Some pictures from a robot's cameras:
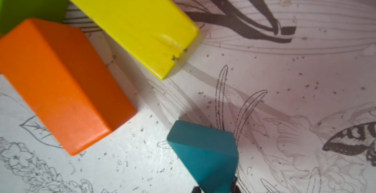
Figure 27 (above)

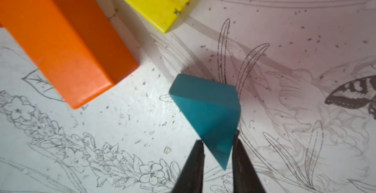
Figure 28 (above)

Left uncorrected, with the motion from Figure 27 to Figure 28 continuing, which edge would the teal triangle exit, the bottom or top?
top
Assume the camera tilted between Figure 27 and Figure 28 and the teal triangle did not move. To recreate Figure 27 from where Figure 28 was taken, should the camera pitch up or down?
up
